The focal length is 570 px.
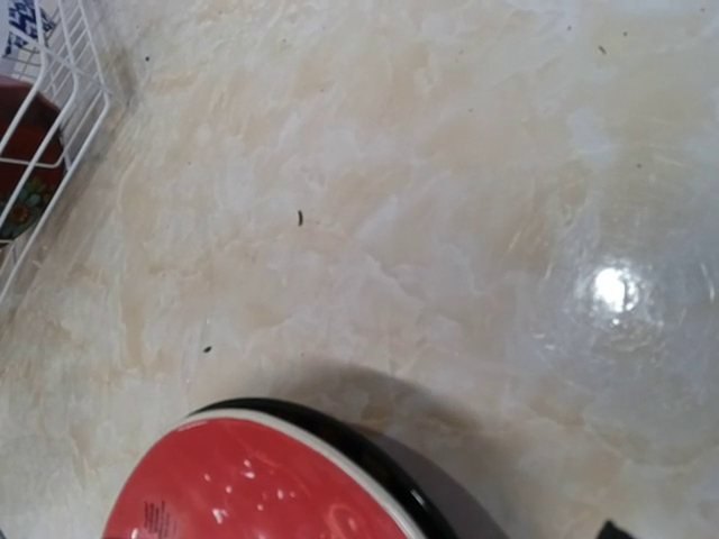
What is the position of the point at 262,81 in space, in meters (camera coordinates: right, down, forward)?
(-0.050, -0.104, 0.305)

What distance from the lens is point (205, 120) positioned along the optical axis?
333 mm

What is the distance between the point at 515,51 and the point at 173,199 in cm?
21.7

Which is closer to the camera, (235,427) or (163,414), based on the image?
(235,427)

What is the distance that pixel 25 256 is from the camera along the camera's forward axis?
0.49 meters

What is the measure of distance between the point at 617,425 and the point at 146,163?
0.33 meters

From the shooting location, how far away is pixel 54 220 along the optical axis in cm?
45.6

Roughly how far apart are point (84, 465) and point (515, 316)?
297 mm

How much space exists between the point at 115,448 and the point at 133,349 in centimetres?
6.1

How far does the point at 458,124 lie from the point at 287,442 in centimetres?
13.4

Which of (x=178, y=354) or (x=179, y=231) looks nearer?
(x=178, y=354)

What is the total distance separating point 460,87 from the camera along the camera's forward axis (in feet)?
0.72

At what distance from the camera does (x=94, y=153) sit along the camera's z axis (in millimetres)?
431

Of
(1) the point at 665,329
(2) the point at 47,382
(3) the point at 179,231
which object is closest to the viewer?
(1) the point at 665,329

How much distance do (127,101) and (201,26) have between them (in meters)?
0.09

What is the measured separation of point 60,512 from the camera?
35.1cm

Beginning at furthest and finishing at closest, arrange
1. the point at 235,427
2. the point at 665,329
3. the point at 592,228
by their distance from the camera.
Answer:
1. the point at 235,427
2. the point at 592,228
3. the point at 665,329

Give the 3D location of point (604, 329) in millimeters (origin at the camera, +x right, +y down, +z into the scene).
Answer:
(76, 18, 166)

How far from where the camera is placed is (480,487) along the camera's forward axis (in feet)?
0.59

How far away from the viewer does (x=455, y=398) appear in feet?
0.63

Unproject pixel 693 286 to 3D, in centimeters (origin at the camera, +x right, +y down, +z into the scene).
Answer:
(9.8, 0.5, 15.1)

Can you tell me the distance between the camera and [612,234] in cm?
17.0

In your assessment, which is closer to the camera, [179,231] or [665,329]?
[665,329]
